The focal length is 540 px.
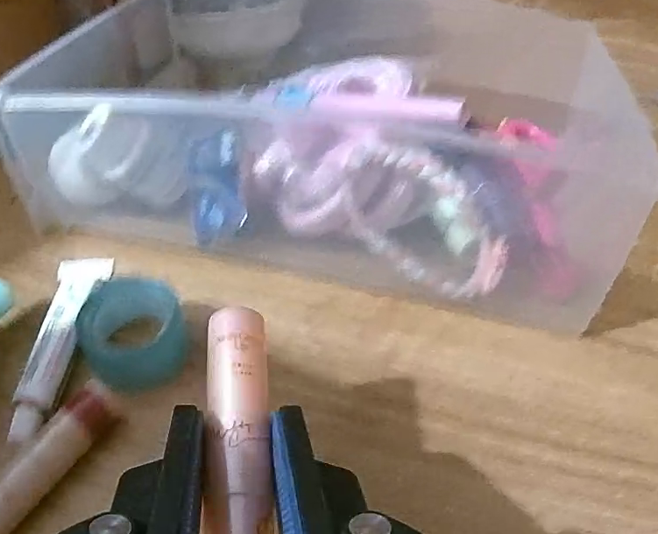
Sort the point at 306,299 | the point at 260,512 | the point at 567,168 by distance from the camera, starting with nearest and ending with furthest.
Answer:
the point at 260,512
the point at 567,168
the point at 306,299

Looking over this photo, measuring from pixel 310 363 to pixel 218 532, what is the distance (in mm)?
91

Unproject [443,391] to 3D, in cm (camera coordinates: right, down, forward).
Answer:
(3.9, 4.1, 17.6)

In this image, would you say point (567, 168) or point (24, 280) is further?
point (24, 280)

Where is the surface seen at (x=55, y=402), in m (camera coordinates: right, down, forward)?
(-0.091, 0.046, 0.161)

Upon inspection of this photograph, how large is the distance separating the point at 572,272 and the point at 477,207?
4.3 centimetres

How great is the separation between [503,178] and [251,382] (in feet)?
0.313

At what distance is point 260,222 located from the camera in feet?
0.660

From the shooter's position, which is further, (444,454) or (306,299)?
(306,299)

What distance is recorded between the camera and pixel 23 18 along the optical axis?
246 millimetres

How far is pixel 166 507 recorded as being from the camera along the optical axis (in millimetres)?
76

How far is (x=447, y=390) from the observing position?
17.6cm

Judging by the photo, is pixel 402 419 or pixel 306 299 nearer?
pixel 402 419

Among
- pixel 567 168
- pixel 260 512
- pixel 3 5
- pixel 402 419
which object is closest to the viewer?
pixel 260 512

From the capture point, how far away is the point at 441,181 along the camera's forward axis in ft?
0.540

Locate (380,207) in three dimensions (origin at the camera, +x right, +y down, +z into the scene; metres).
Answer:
(0.017, -0.020, 0.179)

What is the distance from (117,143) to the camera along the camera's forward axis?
18.7cm

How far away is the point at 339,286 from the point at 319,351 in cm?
3.3

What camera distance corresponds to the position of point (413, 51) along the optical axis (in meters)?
0.286

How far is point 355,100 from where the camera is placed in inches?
9.48

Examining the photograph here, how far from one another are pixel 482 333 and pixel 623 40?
11.29 inches

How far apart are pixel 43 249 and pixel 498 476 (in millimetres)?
214

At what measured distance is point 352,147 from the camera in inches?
6.46
